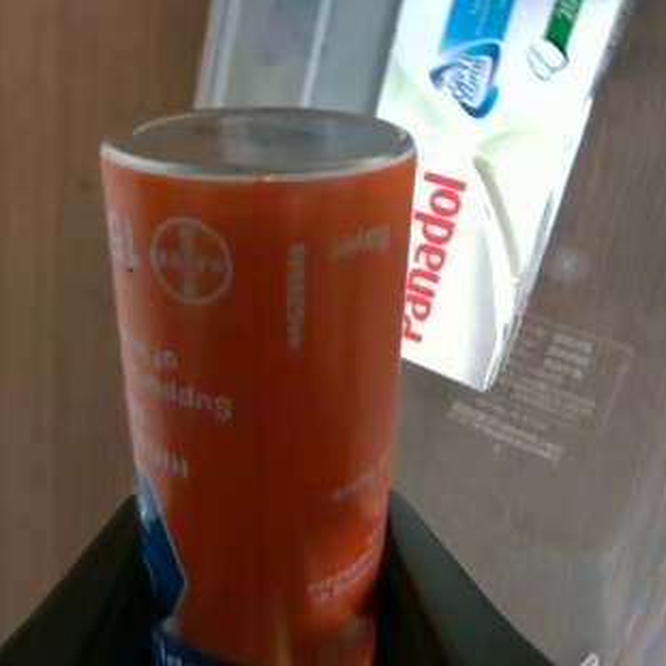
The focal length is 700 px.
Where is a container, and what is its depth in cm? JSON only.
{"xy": [258, 195], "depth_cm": 5.7}
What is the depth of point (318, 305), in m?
0.062
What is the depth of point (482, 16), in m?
0.171
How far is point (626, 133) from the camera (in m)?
0.184
